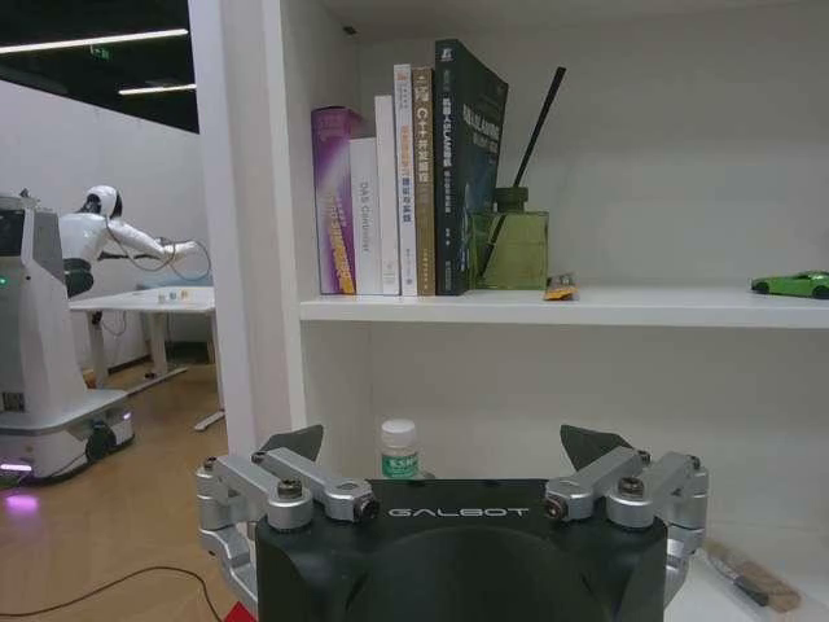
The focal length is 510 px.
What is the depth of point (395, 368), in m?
0.778
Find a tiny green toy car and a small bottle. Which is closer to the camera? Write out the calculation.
Tiny green toy car: pixel (807, 284), depth ≈ 47.8 cm
Small bottle: pixel (398, 433), depth ≈ 55.8 cm
Comparison: 47.8 < 55.8
Answer: tiny green toy car
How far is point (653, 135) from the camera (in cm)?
64.6
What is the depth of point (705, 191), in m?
0.645
